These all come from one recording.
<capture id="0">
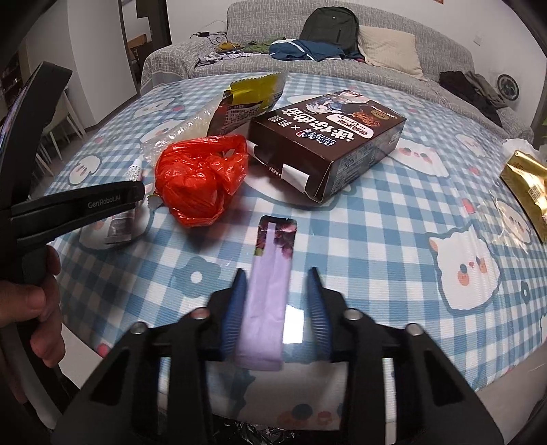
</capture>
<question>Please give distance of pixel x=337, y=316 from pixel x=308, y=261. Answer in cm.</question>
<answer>6.0 cm</answer>
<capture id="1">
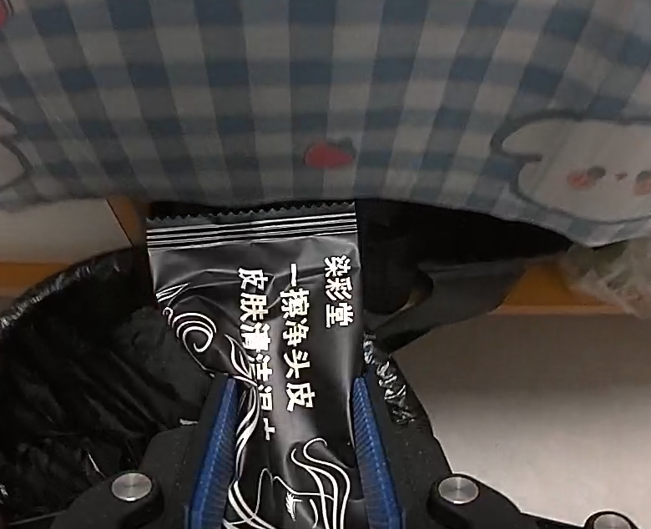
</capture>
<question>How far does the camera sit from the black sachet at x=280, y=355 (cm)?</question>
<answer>13.1 cm</answer>
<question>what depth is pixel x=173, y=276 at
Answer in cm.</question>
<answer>13.7 cm</answer>
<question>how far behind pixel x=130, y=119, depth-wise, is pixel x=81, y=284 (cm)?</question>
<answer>8.8 cm</answer>
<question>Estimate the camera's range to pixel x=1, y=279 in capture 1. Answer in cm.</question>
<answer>38.4 cm</answer>
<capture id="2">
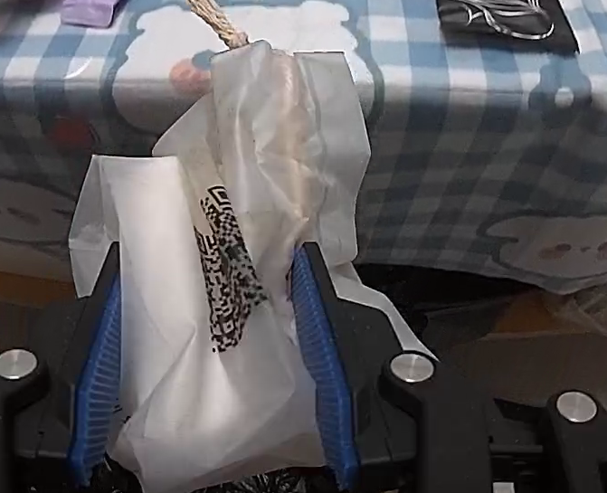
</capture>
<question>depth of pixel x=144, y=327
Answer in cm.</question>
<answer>10.0 cm</answer>
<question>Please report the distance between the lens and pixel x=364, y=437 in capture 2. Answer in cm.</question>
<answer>7.2 cm</answer>
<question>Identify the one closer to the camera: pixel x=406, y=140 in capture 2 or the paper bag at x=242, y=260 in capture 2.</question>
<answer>the paper bag at x=242, y=260 in capture 2</answer>
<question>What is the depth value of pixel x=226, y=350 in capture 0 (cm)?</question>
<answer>6.8 cm</answer>
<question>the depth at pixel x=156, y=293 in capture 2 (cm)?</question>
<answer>10.1 cm</answer>
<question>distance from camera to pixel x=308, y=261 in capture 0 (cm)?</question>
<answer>13.8 cm</answer>
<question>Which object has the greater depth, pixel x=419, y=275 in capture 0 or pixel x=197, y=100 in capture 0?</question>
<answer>pixel x=197, y=100 in capture 0</answer>
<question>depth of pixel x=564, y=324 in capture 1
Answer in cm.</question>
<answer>54.4 cm</answer>
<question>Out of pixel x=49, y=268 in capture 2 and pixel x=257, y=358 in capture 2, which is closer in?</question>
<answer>pixel x=257, y=358 in capture 2</answer>
